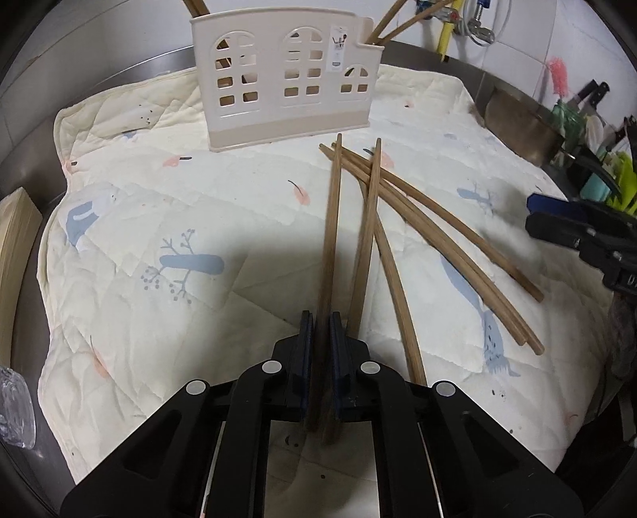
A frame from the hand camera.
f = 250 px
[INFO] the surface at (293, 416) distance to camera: 0.063 m
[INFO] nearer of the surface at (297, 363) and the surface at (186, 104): the surface at (297, 363)
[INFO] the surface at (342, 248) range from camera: 0.157 m
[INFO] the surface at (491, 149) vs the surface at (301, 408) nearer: the surface at (301, 408)
